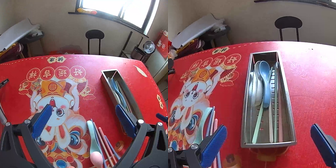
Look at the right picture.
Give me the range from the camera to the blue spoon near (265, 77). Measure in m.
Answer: about 0.286 m
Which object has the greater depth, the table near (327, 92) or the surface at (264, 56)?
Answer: the surface at (264, 56)
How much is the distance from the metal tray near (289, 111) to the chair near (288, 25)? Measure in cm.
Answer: about 84.1 cm
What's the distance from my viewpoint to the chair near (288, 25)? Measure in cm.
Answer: about 75.8 cm
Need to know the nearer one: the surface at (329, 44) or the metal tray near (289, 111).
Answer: the metal tray near (289, 111)
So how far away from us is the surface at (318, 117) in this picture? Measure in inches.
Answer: about 7.7 in
